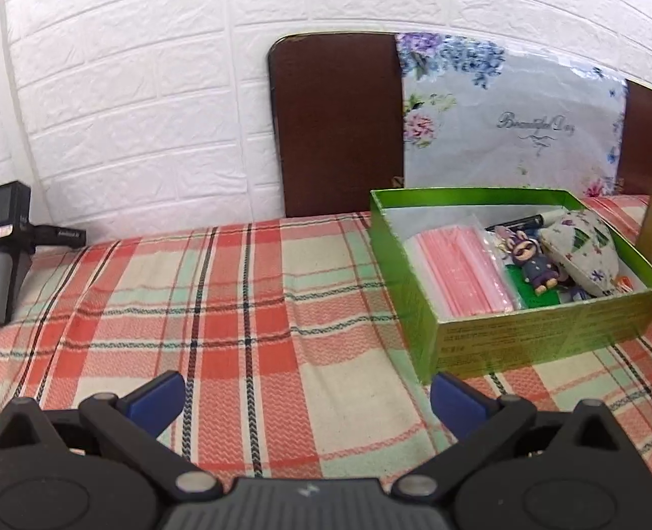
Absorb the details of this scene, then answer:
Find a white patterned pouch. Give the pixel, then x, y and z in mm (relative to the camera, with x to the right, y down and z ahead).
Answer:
[580, 248], at (237, -19, 293)

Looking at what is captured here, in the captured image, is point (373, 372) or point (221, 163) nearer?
point (373, 372)

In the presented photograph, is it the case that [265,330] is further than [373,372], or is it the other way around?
[265,330]

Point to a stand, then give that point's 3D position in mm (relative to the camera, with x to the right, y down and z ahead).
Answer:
[5, 253], at (-400, -22, 346)

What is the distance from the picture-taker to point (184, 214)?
0.513 m

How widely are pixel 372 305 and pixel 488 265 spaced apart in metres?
0.113

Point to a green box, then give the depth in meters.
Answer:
(537, 331), 0.251 meters

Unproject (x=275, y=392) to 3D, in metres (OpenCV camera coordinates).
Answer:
(-0.038, 0.096, 0.271)

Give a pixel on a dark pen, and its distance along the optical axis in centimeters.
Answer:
(525, 222), 42.3 centimeters

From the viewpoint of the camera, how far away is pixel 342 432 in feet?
0.786

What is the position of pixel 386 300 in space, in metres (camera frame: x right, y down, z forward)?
(0.058, 0.033, 0.353)

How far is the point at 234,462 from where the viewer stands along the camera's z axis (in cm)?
22.2

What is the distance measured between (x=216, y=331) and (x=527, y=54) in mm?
561

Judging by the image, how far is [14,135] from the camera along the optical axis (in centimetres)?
37.9

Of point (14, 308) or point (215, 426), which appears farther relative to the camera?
point (14, 308)

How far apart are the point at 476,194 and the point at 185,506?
1.408 ft

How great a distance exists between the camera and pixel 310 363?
0.954ft

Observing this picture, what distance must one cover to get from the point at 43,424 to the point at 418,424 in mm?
232

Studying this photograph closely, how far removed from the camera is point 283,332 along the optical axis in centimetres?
32.5

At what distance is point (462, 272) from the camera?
30.1cm

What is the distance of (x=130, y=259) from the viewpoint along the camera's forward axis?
43.6 cm
